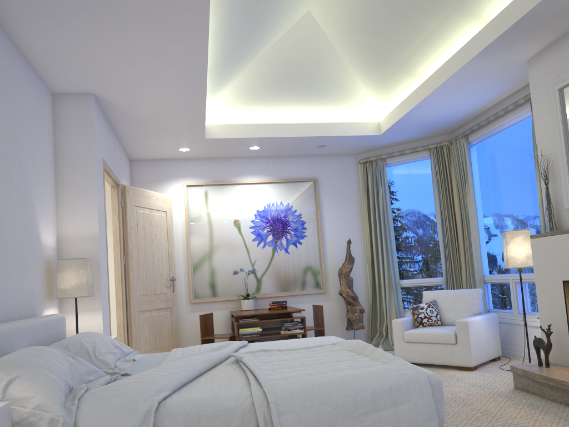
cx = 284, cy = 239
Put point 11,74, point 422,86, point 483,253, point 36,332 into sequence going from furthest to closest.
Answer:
point 483,253
point 422,86
point 11,74
point 36,332

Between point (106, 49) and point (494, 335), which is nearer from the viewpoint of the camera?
point (106, 49)

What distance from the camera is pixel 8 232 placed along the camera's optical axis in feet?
9.09

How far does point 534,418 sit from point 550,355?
894 millimetres

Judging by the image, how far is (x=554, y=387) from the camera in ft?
10.6

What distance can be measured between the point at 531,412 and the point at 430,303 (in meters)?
2.04

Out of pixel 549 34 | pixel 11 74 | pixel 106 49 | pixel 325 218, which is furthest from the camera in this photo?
pixel 325 218

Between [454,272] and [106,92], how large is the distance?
413 centimetres

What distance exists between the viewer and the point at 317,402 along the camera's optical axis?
186 centimetres

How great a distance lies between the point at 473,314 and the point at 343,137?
238cm

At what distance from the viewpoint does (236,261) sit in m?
6.05

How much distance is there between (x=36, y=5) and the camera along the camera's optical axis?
266 cm

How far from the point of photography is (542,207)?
4.25m

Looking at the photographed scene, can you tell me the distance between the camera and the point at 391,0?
3947mm

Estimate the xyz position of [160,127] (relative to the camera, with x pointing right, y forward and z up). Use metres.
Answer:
(-1.21, 4.81, 1.10)

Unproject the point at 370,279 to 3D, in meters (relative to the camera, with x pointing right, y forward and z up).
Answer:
(1.09, 6.23, -0.50)

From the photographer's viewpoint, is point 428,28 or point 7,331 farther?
point 428,28

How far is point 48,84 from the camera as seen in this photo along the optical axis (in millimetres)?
3661

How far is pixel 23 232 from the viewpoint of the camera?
3.00 meters

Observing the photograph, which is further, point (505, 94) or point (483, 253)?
point (483, 253)

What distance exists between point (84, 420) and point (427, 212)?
5038mm

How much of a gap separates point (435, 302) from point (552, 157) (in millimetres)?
1923

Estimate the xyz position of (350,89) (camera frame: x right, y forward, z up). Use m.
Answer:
(0.72, 5.36, 1.64)
